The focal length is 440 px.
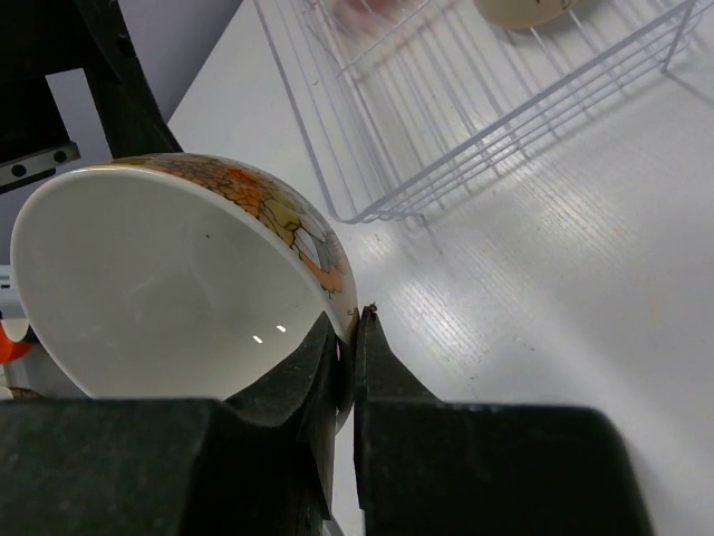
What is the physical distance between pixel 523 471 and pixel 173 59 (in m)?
0.807

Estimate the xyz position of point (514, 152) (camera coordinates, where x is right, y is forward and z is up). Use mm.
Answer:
(138, 407, 105)

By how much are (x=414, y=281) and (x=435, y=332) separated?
55mm

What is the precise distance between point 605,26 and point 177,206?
0.395 m

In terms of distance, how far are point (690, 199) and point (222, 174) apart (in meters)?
0.358

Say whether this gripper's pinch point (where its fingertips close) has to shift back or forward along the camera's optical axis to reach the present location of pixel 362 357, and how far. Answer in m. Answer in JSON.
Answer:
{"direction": "back", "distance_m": 0.050}

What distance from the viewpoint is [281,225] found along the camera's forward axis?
0.380 feet

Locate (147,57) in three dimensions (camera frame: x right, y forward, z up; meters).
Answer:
(-0.336, 0.668, 0.320)

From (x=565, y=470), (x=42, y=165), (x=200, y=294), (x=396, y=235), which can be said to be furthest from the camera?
(x=396, y=235)

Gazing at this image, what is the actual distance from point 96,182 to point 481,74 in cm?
39.7

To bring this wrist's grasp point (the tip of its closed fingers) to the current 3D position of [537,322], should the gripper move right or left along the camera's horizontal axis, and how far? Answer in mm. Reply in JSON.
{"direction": "right", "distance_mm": 154}

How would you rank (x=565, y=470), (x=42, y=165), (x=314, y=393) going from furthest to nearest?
(x=42, y=165)
(x=314, y=393)
(x=565, y=470)

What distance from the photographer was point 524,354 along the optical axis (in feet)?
1.262

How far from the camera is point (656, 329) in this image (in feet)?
1.099

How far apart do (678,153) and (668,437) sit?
216 mm

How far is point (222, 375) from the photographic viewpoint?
0.612 feet

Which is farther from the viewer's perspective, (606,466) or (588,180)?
(588,180)

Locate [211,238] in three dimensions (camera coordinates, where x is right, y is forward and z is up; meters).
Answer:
(-0.064, 0.180, 0.011)

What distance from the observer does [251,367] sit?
0.190 m

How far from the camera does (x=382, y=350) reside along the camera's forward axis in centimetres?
10.5

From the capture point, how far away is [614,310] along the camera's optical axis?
0.352 meters

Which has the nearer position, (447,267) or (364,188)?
(447,267)

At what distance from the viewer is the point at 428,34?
1.536ft

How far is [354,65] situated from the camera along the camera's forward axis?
0.518m

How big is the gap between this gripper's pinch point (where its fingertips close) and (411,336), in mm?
305

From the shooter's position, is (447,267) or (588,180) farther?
(447,267)

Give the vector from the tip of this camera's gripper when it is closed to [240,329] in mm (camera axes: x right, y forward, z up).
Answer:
(-51, 46, -10)
